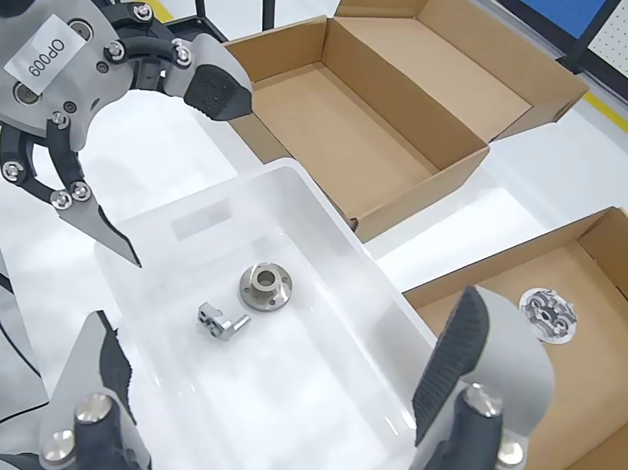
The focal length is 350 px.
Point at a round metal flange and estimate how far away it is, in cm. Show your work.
Pixel: (266, 288)
Edges: (239, 287), (292, 287)
Apparent span = 292 - 239 = 53 px
Actual span ~ 5.5 cm
Depth = focal length * actual span / apparent span = 350 * 5.5 / 53 = 36.3 cm
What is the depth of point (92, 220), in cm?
18.6
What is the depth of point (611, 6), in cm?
119.2
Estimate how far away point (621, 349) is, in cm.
37.2
